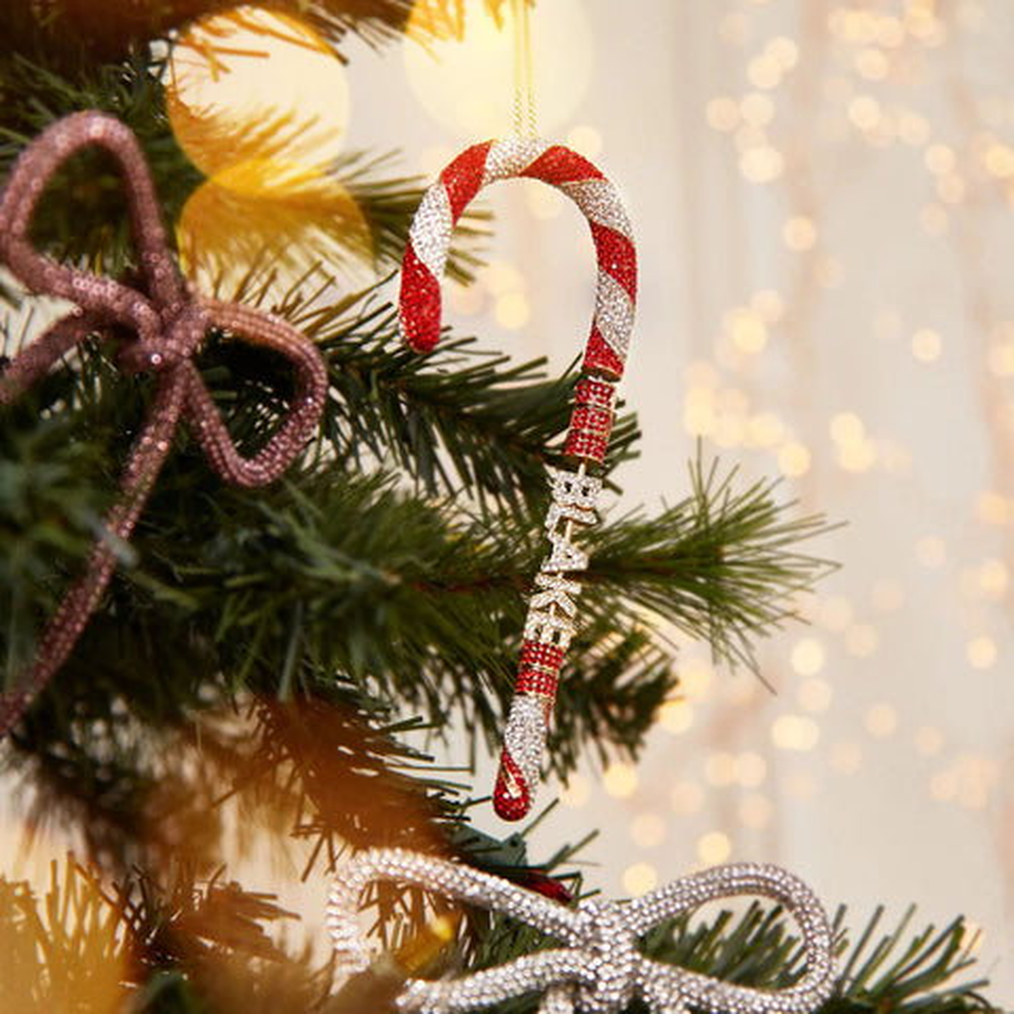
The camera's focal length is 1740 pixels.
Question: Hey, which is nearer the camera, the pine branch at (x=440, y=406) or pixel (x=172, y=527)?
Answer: Of the two, the pine branch at (x=440, y=406) and pixel (x=172, y=527), the one nearest the camera is pixel (x=172, y=527).

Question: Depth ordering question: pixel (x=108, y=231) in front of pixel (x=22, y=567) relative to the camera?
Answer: no

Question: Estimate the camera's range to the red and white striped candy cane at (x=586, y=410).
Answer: The camera is separated from the red and white striped candy cane at (x=586, y=410) by 37.8 cm.

